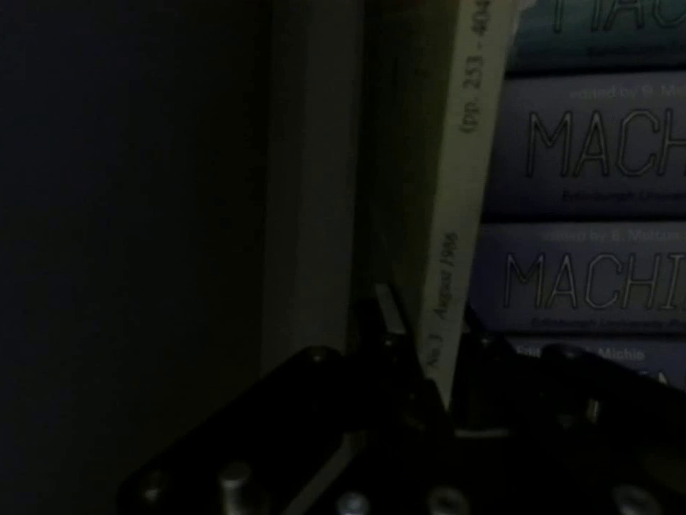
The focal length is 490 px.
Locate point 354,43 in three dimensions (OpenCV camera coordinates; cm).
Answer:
(0.7, -13.0, 29.9)

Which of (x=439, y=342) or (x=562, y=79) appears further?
(x=562, y=79)

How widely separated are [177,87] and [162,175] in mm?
32

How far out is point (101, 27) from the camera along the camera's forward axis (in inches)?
4.59

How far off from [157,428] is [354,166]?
20.1 centimetres

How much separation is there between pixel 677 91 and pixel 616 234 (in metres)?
0.043

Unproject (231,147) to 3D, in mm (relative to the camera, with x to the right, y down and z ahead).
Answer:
(-54, -53, 234)

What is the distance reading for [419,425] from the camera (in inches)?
3.59

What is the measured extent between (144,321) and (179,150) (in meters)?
0.061

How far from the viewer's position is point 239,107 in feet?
0.806

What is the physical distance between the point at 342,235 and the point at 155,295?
0.178 metres

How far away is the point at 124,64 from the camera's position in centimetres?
12.9

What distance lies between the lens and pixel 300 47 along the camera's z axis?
30.2 centimetres

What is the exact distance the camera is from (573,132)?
0.149m

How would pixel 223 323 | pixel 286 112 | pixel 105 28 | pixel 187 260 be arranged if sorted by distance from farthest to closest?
pixel 286 112 → pixel 223 323 → pixel 187 260 → pixel 105 28

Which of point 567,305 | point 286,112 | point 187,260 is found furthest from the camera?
point 286,112

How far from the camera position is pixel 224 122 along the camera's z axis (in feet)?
0.732

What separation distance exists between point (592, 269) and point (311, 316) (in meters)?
0.210

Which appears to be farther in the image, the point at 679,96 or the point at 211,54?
the point at 211,54

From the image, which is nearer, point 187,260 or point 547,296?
point 547,296

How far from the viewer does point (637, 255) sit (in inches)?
6.28

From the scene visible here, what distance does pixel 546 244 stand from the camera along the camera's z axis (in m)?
0.161

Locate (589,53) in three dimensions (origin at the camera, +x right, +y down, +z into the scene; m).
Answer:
(0.071, -0.059, 0.145)
